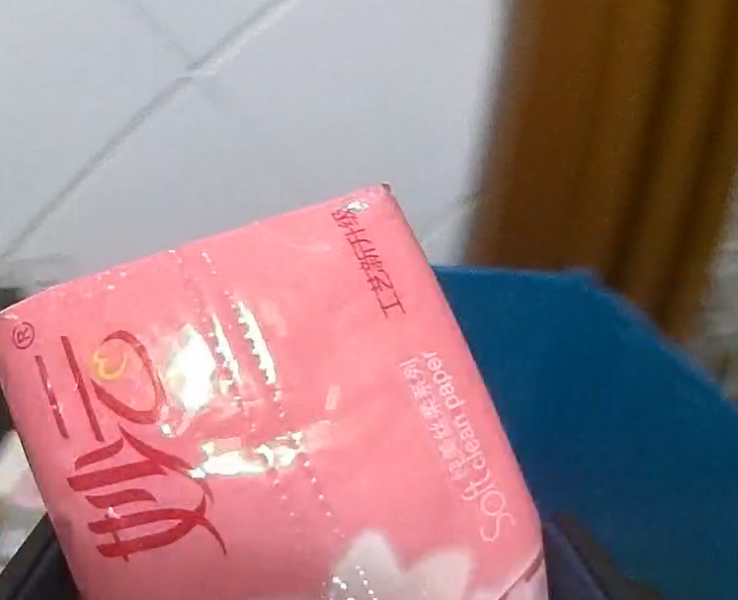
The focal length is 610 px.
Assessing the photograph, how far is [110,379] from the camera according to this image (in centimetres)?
8.7

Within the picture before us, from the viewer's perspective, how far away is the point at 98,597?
80 millimetres

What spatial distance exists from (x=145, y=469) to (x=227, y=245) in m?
0.038

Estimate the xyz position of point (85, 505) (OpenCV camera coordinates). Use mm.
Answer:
(-43, 31, 82)

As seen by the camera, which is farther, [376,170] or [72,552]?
[376,170]

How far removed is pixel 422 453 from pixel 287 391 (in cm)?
2.4

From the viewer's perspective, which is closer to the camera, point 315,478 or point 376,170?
point 315,478

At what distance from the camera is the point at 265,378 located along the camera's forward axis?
9.3cm

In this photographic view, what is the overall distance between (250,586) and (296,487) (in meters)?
0.017

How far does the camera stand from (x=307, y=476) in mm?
90

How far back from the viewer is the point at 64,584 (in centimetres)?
8.4

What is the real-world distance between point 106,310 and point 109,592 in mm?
45

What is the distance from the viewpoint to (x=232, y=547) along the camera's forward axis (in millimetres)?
85

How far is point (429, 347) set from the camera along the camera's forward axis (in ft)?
0.334

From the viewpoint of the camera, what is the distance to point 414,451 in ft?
0.314

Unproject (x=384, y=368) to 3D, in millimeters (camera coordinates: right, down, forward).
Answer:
(3, 11, 99)

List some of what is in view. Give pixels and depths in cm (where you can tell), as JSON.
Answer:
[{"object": "blue bin", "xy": [673, 464]}, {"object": "pink tissue pack", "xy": [287, 513], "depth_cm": 8.8}]
